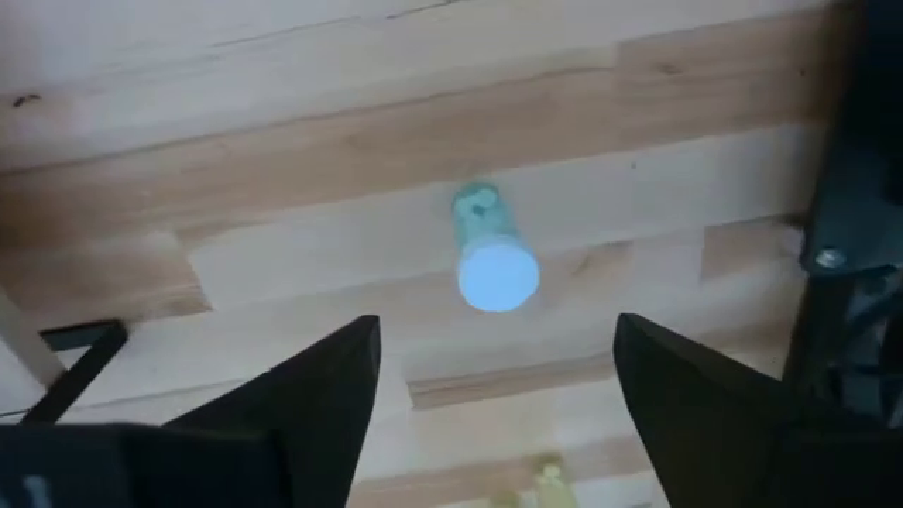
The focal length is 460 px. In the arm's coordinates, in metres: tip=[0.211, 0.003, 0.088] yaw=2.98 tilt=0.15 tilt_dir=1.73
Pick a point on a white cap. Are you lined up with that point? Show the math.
White cap: pixel (497, 265)
Spot straight below the gripper: (485, 246)
Offset right in the image ≈ 0.004 m
Offset up in the image ≈ -0.005 m
Image right, in the arm's axes = (cos(yaw), sin(yaw)) = (cos(2.98), sin(2.98)) = (-0.987, 0.161)
Image up, in the arm's axes = (-sin(yaw), cos(yaw)) = (-0.161, -0.987)
Move = offset right × image right + offset up × image up = 0.004 × (-0.987, 0.161) + (-0.005) × (-0.161, -0.987) = (-0.003, 0.006) m
Target = tip + move = (0.211, 0.003) + (-0.003, 0.006) = (0.208, 0.009) m
Distance to move = √((-0.003)² + 0.006²) = 0.007 m
Lined up (within 0.02 m)? 0.007 < 0.02, so yes
